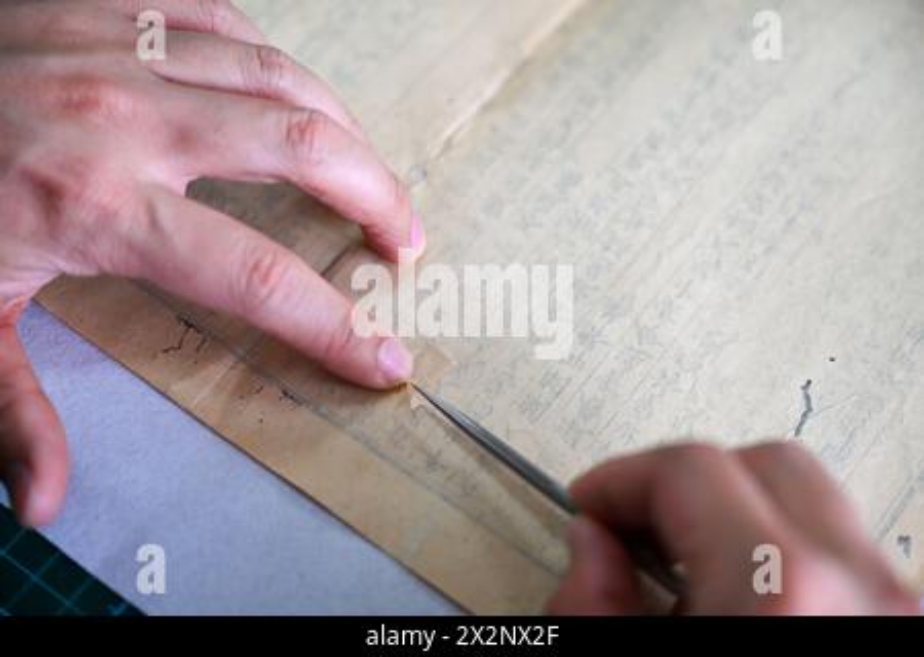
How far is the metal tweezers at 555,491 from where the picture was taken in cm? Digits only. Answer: 35.0
